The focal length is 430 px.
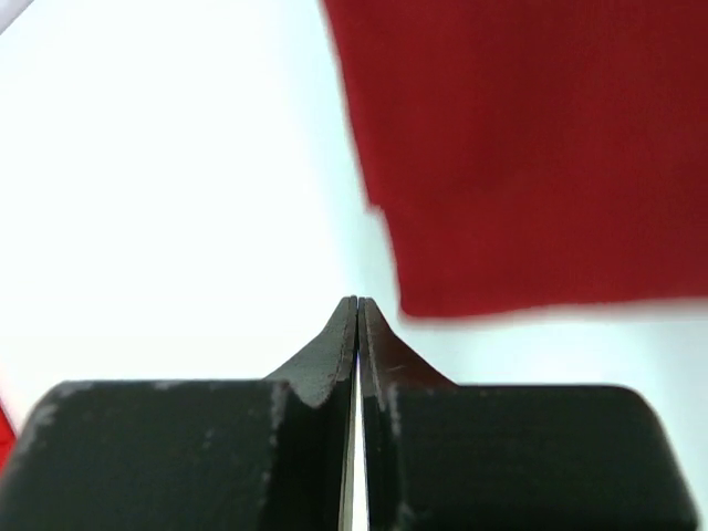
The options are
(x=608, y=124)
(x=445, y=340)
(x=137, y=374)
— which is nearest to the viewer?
(x=608, y=124)

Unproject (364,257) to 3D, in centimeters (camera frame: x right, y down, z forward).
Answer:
(0.4, -1.7, 27.3)

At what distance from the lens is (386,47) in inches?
9.21

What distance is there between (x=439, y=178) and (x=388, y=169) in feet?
0.100

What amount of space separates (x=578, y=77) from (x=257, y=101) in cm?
18.6

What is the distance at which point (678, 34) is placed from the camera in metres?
0.186

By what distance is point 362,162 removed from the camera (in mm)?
259

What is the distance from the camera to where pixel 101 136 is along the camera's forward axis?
0.348 meters

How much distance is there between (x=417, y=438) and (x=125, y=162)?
1.241 ft

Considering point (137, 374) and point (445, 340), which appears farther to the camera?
point (137, 374)

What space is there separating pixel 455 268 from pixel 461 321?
0.111 ft

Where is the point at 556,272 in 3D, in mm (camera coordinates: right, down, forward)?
(107, -7, 234)

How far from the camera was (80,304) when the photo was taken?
40.6cm

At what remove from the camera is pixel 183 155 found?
314 mm

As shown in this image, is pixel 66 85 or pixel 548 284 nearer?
pixel 548 284

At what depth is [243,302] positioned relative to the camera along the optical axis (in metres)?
0.321

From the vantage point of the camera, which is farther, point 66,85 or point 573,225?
point 66,85

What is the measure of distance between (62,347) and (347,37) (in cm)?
40.4

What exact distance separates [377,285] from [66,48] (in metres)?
0.305

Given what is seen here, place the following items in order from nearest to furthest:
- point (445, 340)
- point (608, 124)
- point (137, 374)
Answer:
point (608, 124) → point (445, 340) → point (137, 374)

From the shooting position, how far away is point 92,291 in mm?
394

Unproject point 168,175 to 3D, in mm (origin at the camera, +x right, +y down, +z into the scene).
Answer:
(-142, -83, 324)

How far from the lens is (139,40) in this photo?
306 mm
